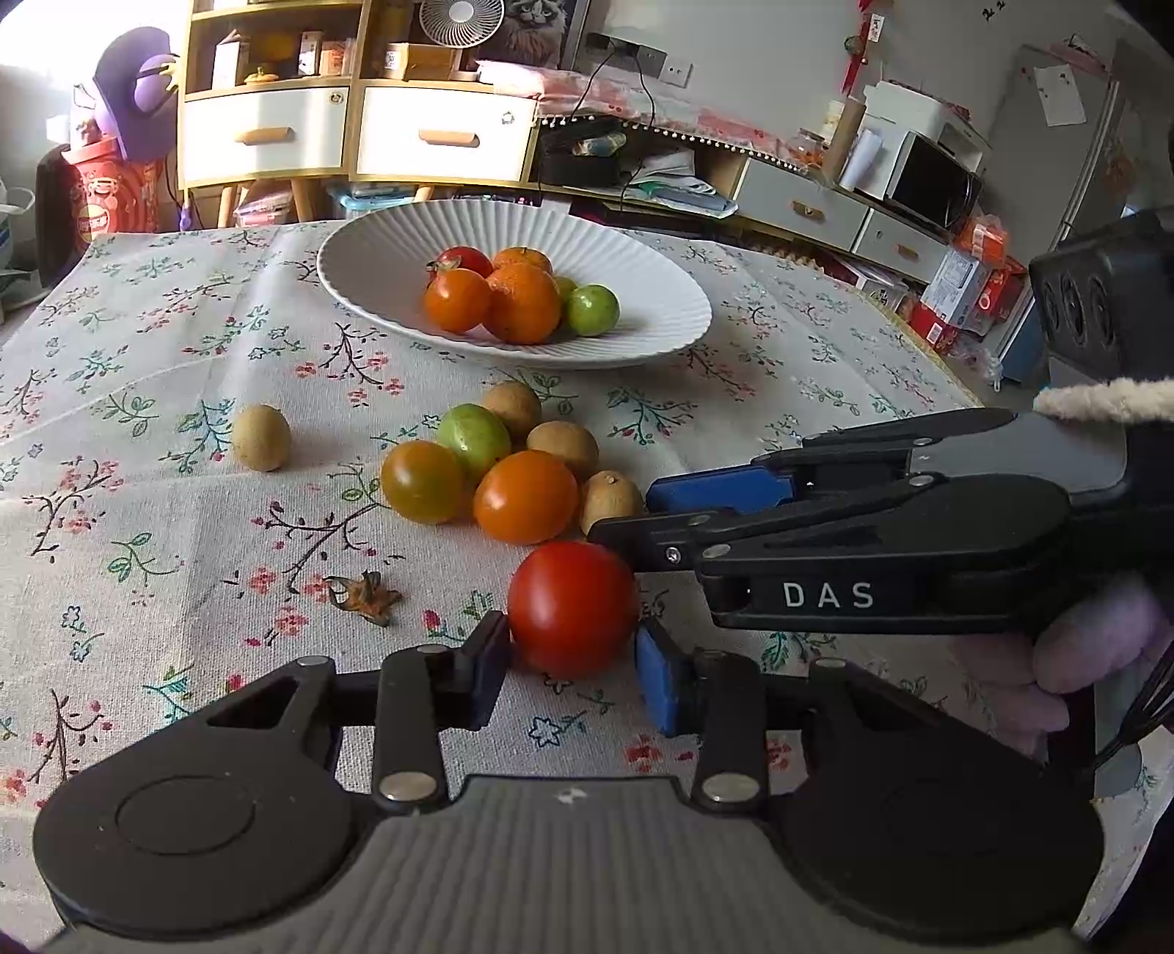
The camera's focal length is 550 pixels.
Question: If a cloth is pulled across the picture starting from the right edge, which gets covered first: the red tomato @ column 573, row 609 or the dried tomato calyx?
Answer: The red tomato.

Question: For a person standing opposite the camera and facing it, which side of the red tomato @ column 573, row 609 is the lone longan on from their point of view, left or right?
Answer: Right.

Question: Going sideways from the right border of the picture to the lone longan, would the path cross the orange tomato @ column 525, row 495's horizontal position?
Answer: Yes.

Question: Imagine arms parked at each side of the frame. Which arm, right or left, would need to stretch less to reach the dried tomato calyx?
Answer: Left.

